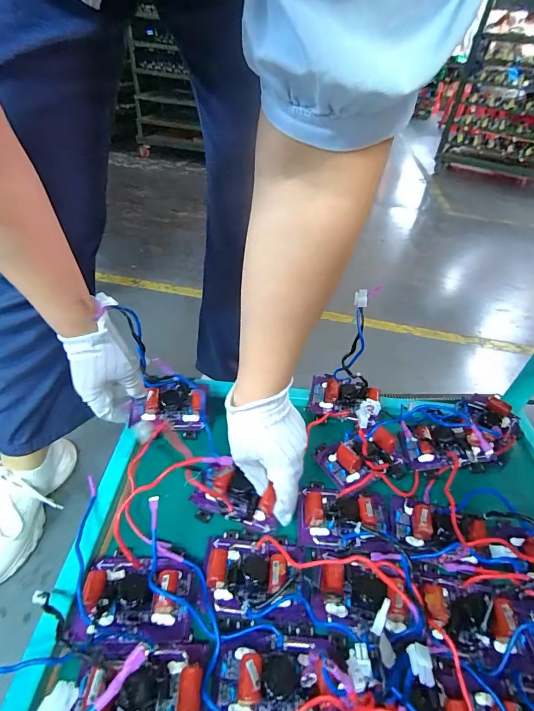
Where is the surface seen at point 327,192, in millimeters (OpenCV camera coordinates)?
(38, -104, 233)

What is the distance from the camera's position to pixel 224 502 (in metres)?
0.388

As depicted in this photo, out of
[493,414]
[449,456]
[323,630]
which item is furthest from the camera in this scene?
[493,414]

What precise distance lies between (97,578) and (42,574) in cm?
30.6

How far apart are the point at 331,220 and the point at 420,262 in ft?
6.003

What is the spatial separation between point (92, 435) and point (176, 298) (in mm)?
617

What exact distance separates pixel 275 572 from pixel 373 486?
16.1 cm

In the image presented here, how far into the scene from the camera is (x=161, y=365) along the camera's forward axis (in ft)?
1.413

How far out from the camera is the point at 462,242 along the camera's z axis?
1853mm

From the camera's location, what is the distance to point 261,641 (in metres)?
0.309

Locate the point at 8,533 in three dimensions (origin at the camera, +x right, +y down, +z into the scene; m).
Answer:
(-0.367, 0.254, 0.520)

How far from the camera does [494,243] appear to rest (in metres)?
1.832

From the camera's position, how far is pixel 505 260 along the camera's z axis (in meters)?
1.778

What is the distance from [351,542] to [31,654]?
11.22 inches

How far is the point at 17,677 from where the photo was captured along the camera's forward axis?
27.0cm

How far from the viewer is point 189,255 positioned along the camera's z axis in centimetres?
148.0

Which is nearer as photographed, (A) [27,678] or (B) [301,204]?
(B) [301,204]

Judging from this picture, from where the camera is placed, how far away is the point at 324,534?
38.0 cm

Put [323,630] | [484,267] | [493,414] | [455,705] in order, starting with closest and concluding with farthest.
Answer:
[455,705] < [323,630] < [493,414] < [484,267]

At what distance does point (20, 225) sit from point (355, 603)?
17.90 inches

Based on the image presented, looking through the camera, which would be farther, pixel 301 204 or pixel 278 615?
pixel 278 615

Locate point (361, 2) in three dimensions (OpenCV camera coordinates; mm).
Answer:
(40, -152, 157)

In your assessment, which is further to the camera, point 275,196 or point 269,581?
point 269,581
